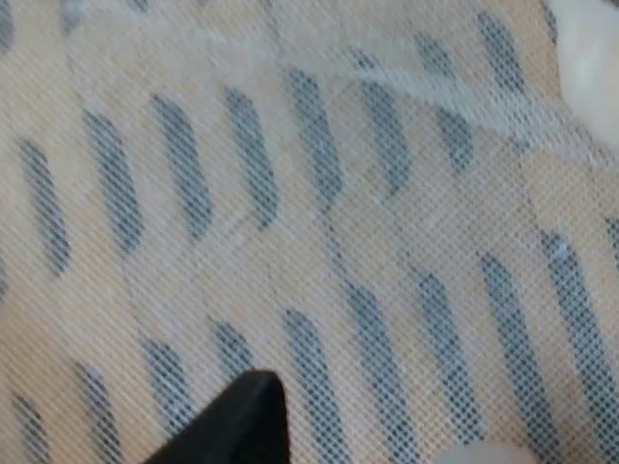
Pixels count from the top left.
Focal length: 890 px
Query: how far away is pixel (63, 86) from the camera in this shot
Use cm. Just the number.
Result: 18.6
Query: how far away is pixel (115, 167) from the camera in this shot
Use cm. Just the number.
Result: 18.4
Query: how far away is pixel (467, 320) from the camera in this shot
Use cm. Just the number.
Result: 17.7
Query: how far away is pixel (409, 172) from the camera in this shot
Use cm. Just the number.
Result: 17.9
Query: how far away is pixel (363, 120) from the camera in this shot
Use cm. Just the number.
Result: 17.9
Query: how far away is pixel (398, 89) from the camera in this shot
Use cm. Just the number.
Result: 17.8
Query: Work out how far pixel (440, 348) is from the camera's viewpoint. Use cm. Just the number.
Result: 17.8
